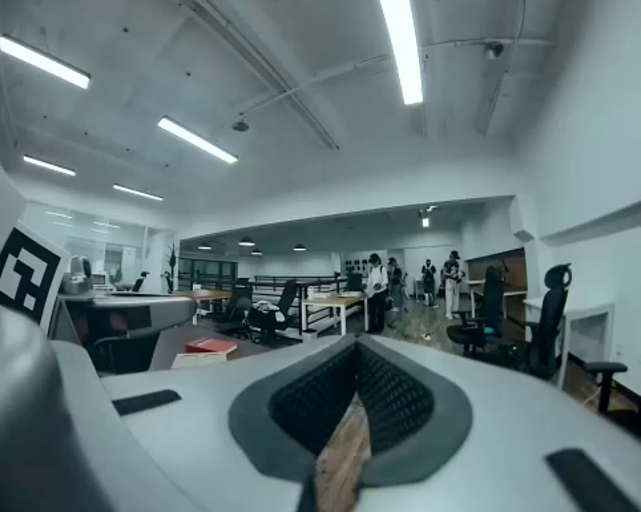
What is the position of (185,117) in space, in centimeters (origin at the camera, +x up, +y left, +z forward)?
(210.5, 223.3, 258.5)

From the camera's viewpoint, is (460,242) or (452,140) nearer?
(452,140)

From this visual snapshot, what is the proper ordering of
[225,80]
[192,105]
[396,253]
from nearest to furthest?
[225,80] → [192,105] → [396,253]

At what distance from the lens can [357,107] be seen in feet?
7.524

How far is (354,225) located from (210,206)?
12.279 feet

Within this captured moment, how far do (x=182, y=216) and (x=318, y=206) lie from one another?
4.540m

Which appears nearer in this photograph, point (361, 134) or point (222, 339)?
point (222, 339)

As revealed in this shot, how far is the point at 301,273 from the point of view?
18.207 feet

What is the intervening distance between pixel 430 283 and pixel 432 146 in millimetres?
3583

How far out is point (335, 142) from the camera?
3003 mm

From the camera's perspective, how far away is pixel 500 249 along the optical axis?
3.029 metres

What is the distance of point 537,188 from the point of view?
56.85 inches

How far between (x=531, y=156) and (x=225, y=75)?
3.888 meters

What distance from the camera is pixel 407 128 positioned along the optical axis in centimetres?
252.3

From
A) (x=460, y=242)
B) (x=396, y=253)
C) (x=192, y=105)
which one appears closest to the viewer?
(x=192, y=105)

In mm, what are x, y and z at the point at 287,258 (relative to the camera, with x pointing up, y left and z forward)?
(-78, 921, 5749)

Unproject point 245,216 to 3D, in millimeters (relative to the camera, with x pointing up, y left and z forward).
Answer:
(794, 1548, 4060)

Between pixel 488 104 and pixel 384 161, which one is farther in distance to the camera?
pixel 384 161

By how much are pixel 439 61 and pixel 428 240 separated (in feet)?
13.316

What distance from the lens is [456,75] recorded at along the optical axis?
1.366 m

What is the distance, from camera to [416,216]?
4819 mm

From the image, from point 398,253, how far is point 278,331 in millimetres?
3586

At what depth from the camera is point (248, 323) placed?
2916mm
